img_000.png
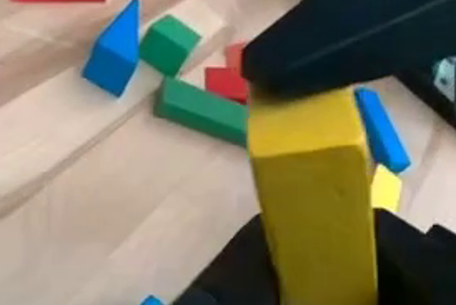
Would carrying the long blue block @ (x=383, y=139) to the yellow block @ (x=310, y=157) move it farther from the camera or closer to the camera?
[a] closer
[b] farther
[a]
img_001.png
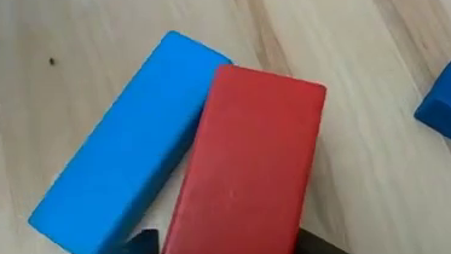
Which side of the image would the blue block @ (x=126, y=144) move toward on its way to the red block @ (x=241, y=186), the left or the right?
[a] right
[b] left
[a]
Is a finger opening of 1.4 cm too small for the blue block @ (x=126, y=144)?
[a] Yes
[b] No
[a]
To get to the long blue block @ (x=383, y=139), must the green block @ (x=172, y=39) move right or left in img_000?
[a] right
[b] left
[a]
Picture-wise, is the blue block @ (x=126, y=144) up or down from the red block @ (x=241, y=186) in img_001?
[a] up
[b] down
[a]
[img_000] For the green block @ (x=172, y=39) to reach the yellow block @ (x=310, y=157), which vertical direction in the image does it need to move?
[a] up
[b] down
[b]
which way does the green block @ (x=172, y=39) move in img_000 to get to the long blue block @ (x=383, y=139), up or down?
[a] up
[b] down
[b]
